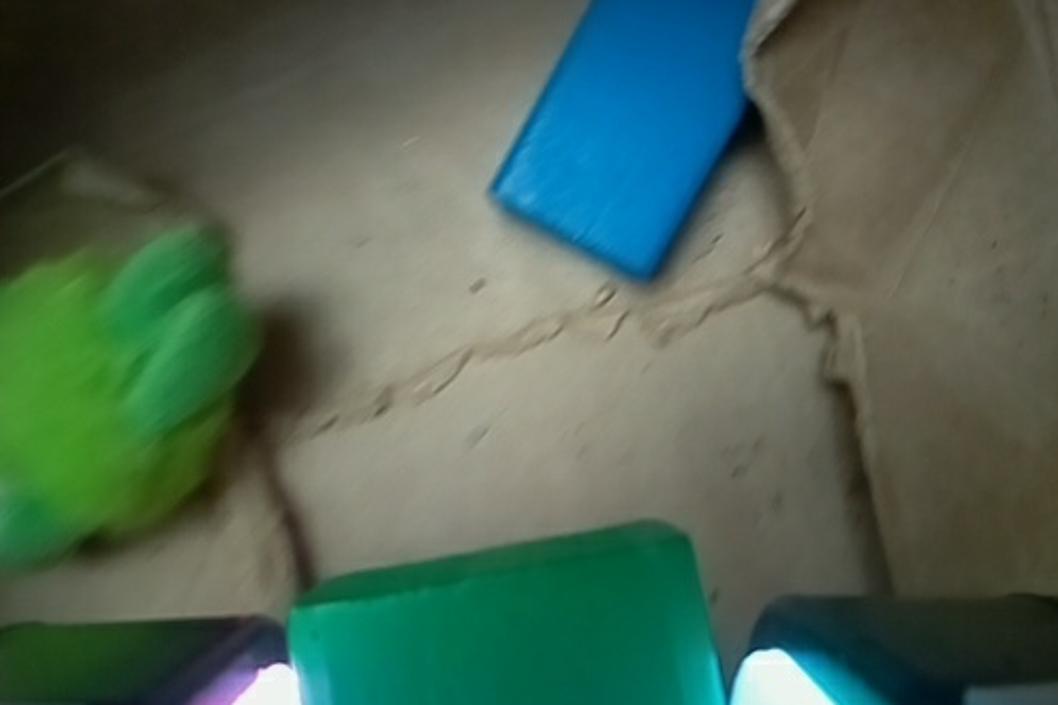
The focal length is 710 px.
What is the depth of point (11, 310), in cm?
11.1
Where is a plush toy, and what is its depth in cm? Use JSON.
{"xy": [71, 413], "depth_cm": 10.8}
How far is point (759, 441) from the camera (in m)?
0.13
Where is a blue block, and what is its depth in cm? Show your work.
Pixel: (612, 157)
Opposite edges: (581, 22), (742, 108)
Apparent span = sqrt((742 - 581)**2 + (108 - 22)**2) = 183 px
Real span ~ 3.2 cm
Depth = focal length * real span / apparent span = 710 * 3.2 / 183 = 12.4 cm
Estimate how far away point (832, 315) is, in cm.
12.6
